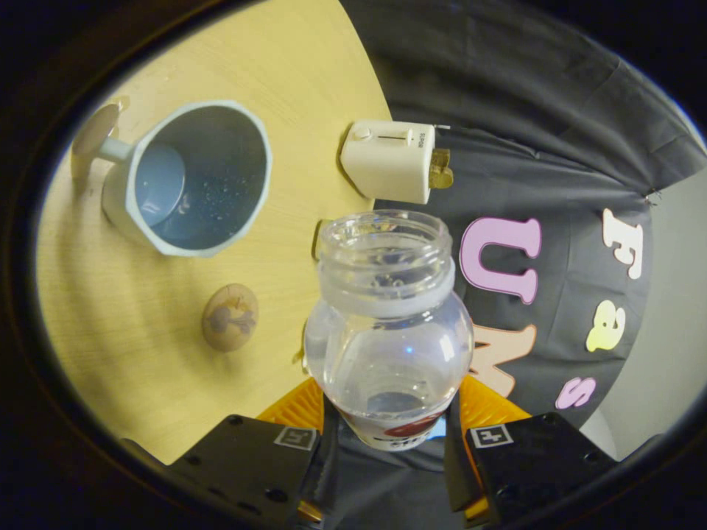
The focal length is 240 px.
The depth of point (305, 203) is 14.3 inches.
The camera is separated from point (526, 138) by 25.4 inches.
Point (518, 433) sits 1.9 inches from the camera.
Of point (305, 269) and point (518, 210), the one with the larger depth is point (518, 210).
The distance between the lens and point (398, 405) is 2.9 inches.
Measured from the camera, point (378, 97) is 19.3 inches away.
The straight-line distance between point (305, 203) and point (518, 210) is 29.8 inches.
